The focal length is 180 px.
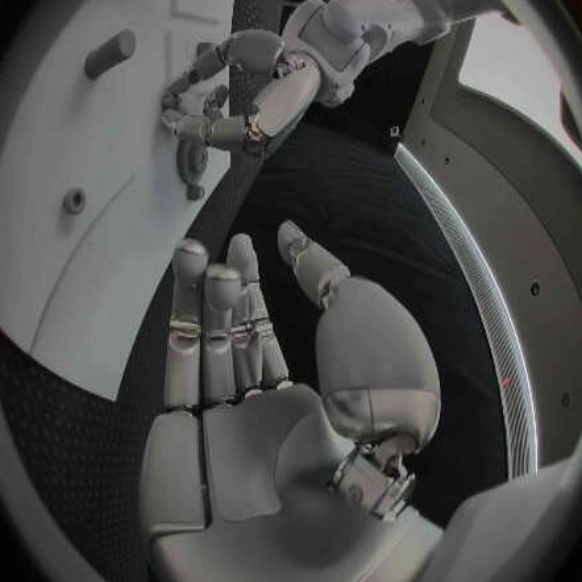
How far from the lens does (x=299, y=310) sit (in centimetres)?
70.2

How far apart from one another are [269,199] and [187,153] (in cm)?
90.9

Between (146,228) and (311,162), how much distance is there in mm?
1533

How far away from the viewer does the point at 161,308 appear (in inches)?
8.08

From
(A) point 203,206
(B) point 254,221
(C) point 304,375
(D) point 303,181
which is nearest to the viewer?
(A) point 203,206

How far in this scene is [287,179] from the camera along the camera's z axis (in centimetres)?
117.3

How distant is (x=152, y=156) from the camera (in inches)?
4.89

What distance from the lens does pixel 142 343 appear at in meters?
0.17

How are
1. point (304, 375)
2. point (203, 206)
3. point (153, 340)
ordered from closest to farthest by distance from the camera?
point (153, 340) < point (203, 206) < point (304, 375)

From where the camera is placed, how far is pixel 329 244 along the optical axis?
3.002 ft

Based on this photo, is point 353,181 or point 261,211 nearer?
point 261,211

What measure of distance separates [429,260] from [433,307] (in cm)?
37.6

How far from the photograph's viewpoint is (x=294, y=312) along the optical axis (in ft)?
2.27

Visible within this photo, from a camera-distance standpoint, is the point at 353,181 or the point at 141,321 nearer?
the point at 141,321

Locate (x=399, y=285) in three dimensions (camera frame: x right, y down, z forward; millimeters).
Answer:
(609, -23, 874)

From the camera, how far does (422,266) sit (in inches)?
38.99

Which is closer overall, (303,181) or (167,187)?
(167,187)

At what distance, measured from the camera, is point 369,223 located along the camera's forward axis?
1.09 meters

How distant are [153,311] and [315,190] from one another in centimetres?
118.8

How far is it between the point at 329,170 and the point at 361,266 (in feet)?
2.85

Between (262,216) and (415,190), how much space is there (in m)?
1.88

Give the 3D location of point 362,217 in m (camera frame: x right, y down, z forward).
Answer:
(0.492, -0.399, 1.102)

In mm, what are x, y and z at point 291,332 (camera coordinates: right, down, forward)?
(3, 124, 652)
